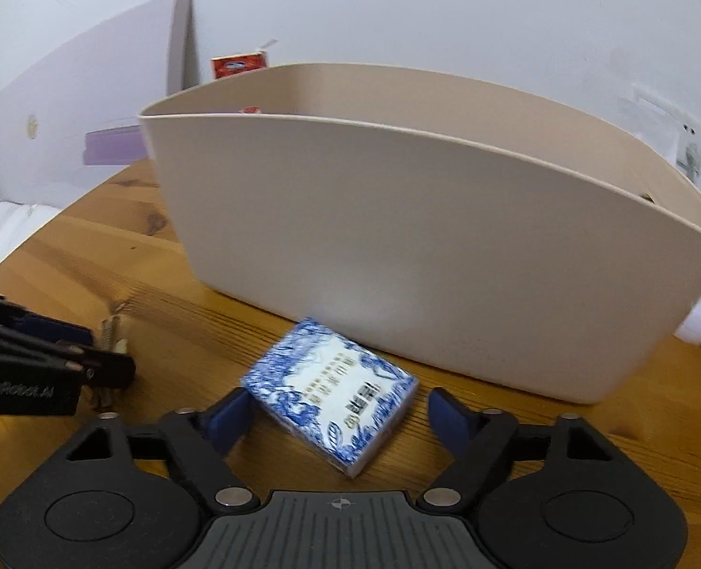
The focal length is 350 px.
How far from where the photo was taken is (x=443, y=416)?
0.376 ft

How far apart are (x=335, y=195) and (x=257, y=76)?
18.9 centimetres

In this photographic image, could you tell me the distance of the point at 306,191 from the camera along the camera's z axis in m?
0.117

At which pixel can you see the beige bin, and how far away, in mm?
[415, 245], 116 mm

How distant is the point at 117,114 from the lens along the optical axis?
59.1cm

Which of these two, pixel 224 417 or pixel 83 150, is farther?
pixel 83 150

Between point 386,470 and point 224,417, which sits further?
point 386,470

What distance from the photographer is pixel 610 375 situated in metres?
0.121

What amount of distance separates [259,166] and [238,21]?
0.606 meters

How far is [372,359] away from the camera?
14.8cm

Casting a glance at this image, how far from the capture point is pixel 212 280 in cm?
19.4

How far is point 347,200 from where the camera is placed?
11.4 centimetres

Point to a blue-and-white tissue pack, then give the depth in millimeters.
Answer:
(332, 394), 137 millimeters

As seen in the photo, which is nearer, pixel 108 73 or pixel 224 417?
pixel 224 417

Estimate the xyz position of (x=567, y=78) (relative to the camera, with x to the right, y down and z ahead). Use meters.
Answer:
(0.319, -0.311, 0.383)

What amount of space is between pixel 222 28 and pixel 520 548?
0.757 meters

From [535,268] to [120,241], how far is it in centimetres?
30.7

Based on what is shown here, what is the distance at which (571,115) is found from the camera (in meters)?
0.212

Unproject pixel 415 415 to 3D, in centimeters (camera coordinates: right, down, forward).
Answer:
(3.0, 5.9, 15.1)
